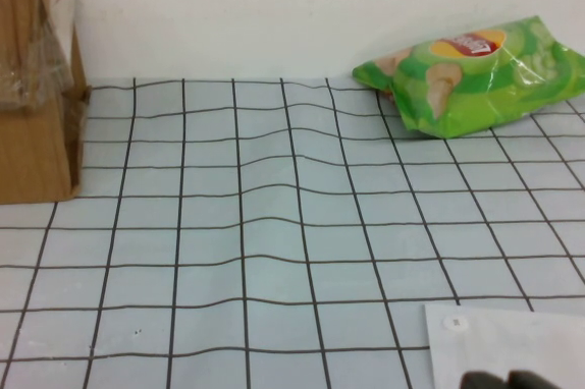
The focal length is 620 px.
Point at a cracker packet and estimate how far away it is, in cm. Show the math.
Location: (473, 81)
Edge pixels: (460, 36), (485, 128)
Span in pixels = √((485 − 460)² + (128 − 36)²) = 95 px
Real span ≈ 8.6 cm
Distance = focal length × real span ÷ span in pixels = 620 × 8.6 ÷ 95 = 56.1 cm
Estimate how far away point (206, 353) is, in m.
0.382
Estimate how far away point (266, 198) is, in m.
0.493
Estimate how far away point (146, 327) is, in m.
0.394
